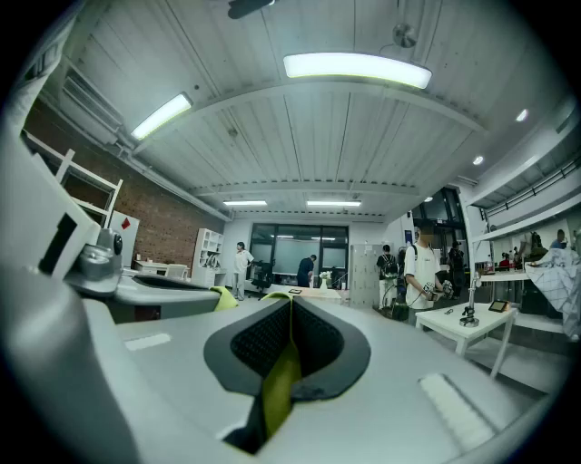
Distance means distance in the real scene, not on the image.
Measure the spot at [231, 111] to the spot at [322, 247], straight line. Reply in plain English. Answer: Straight-line distance, the spot at [231, 111] to the spot at [322, 247]: 437 centimeters.
i need the depth for the spot at [272, 233]
Answer in a sentence. Answer: The camera is separated from the spot at [272, 233] by 505 centimeters.
distance camera the spot at [322, 247]
Answer in a sentence. Answer: The estimated depth of the spot at [322, 247] from the camera is 467 centimeters.
What's the camera's distance to the spot at [355, 131]? Answer in a sentence. Answer: Measured from the camera, the spot at [355, 131] is 153 centimeters away.
610 centimeters: is the spot at [177, 236] farther than that from the camera? Answer: nope
What's the depth to the spot at [196, 126]? Answer in a sentence. Answer: In camera coordinates, the spot at [196, 126] has a depth of 153 centimeters.
Compute the norm of the vector from the spot at [196, 126] to the spot at [393, 230]. Reply in plain English. Answer: Straight-line distance, the spot at [196, 126] to the spot at [393, 230]: 580 centimeters.
In this picture, how far from the camera is the spot at [393, 230]? Answer in a sentence. Answer: The camera sees the spot at [393, 230] at a depth of 409 centimeters.
